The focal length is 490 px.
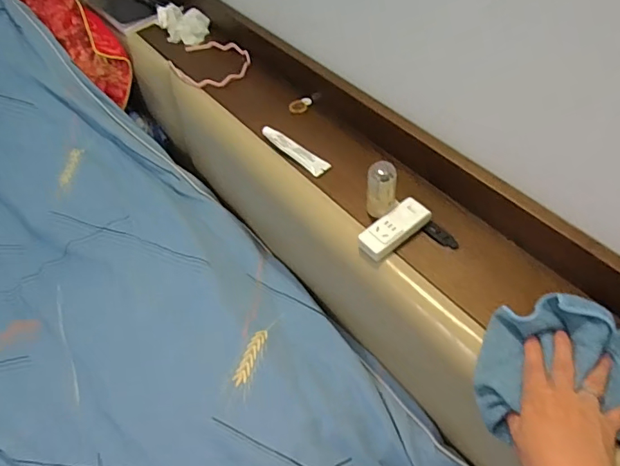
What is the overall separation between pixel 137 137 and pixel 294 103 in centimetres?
39.4

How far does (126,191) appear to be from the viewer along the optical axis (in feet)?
3.078

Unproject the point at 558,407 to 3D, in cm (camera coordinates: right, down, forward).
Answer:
(21.9, 15.4, 43.3)

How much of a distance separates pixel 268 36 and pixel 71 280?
1.753 feet

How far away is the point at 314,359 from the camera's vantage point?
69.4cm

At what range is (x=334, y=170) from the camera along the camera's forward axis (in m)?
0.696

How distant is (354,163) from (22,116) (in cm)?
75.2

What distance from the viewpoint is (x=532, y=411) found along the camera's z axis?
1.441 feet

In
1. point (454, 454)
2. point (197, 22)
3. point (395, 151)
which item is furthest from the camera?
point (197, 22)

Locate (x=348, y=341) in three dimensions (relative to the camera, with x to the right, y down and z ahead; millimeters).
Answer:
(57, 162, 734)

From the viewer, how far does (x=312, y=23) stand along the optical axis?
757mm

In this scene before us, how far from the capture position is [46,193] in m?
0.961

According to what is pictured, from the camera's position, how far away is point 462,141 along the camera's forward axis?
1.992ft

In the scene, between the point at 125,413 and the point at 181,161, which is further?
the point at 181,161

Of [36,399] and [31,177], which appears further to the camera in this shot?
[31,177]

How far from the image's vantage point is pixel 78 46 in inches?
39.91

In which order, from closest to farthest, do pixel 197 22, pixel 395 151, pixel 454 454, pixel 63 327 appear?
pixel 454 454, pixel 395 151, pixel 63 327, pixel 197 22

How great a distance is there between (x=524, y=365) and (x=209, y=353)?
408 mm

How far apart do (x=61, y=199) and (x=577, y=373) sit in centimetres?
90.2

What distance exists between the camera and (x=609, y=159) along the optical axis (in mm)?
518

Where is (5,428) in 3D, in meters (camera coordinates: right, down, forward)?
(-0.469, 0.301, 0.758)

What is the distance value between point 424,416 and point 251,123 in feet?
1.618

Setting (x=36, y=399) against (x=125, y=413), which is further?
(x=36, y=399)
